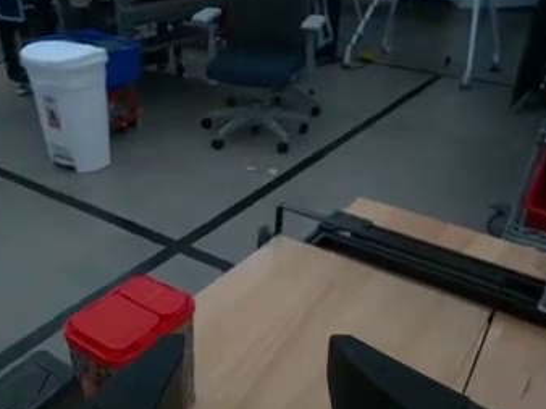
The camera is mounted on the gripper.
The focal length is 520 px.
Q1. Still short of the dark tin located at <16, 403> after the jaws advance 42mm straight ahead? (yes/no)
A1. Yes

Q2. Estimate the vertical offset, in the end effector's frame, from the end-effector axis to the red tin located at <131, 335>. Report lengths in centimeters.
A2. Down 6.6cm

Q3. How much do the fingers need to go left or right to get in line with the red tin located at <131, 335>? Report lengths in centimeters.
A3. Left 5.1cm

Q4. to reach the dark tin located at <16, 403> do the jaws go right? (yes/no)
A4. No

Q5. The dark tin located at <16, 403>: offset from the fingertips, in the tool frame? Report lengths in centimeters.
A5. Left 9.6cm, down 7.6cm and forward 9.8cm

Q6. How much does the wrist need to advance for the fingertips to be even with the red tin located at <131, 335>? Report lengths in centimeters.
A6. 14.2cm

